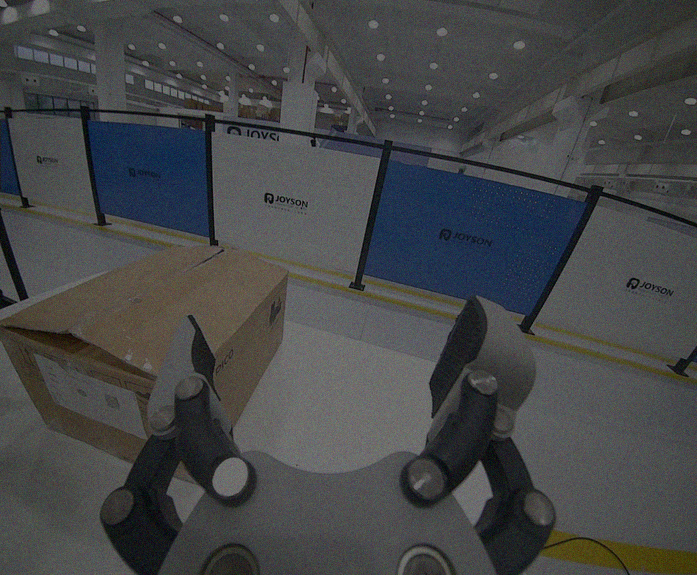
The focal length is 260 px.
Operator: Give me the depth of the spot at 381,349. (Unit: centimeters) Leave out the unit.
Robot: 57
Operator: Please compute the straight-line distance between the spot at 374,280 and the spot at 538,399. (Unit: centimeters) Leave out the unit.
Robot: 146
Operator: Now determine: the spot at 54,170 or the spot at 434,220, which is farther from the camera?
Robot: spot at 54,170
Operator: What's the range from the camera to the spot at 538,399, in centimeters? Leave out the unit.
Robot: 141
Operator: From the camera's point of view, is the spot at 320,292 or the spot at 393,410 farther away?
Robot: spot at 320,292
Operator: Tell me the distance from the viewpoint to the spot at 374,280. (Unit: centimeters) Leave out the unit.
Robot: 244
